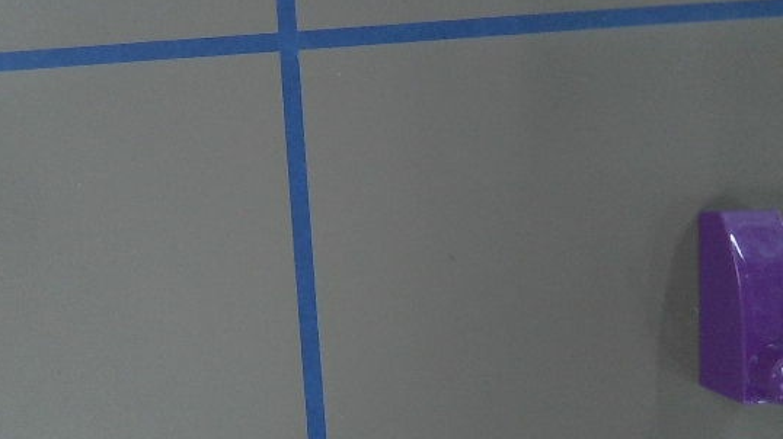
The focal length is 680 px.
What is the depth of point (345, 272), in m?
0.357
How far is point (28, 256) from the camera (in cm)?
35.5
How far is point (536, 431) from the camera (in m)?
0.360
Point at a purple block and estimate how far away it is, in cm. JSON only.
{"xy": [740, 240], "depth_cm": 33.1}
